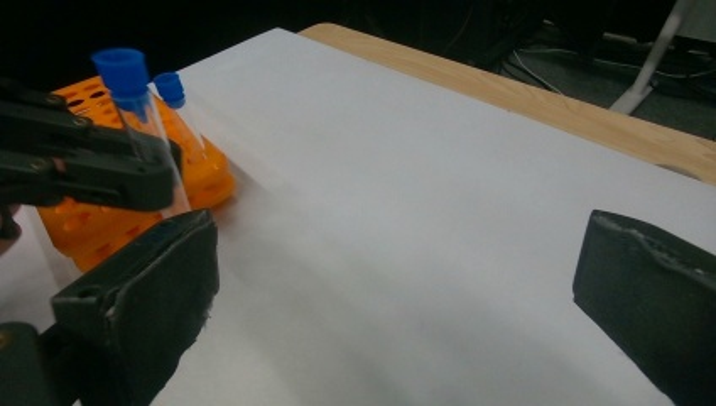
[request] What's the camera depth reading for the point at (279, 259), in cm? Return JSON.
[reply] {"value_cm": 27.2}
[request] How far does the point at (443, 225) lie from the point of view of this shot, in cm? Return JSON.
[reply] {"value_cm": 28.2}
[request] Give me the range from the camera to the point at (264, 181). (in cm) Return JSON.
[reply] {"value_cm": 33.3}
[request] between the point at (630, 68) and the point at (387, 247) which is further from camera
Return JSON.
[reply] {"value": "point at (630, 68)"}
